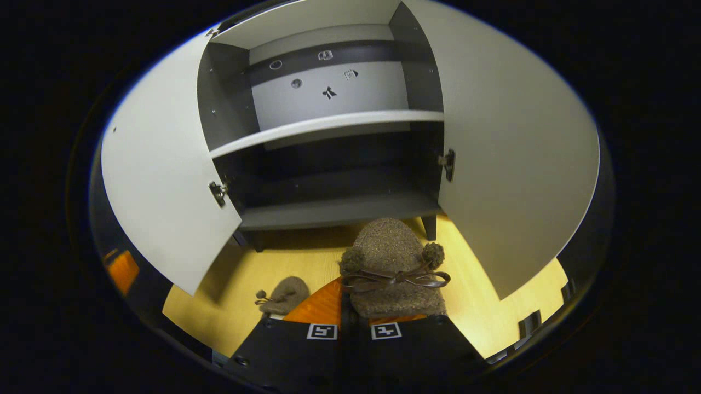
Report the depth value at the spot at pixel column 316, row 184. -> approx. 46.7 cm
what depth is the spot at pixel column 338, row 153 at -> approx. 54.9 cm
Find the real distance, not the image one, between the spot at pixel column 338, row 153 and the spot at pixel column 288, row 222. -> approx. 32.1 cm
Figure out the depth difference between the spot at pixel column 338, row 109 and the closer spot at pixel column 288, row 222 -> approx. 14.5 cm
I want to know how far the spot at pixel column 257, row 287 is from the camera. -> approx. 31.7 cm
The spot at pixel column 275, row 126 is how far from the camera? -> approx. 50.0 cm
